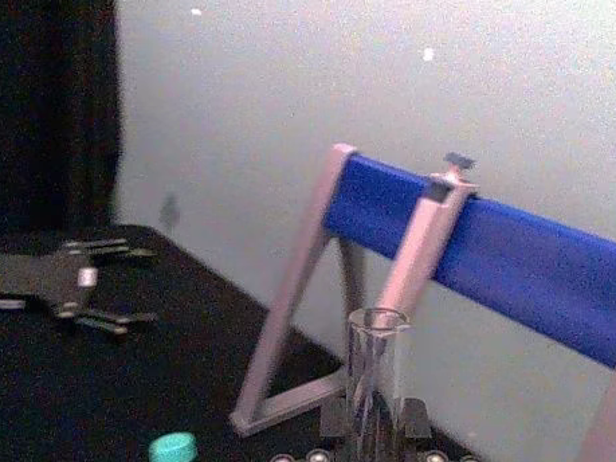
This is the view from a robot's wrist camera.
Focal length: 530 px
point 498,97 distance from viewpoint: 0.454 m
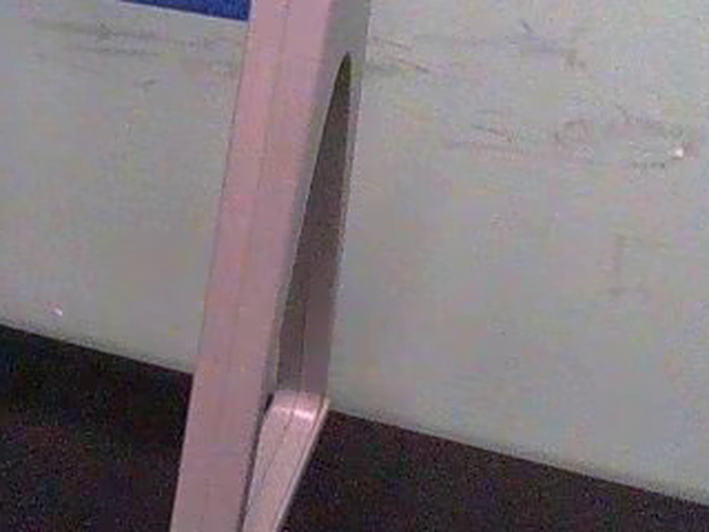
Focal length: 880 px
point 694,158 distance from viewpoint: 0.356 m
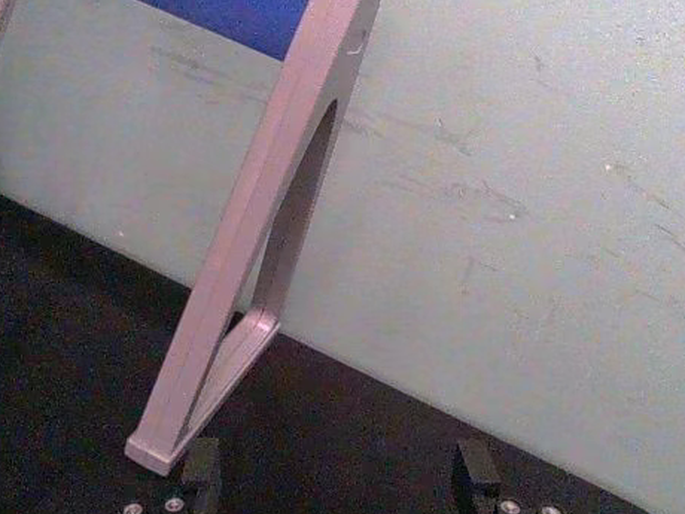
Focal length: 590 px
point 554,468 distance from viewpoint: 0.428 m
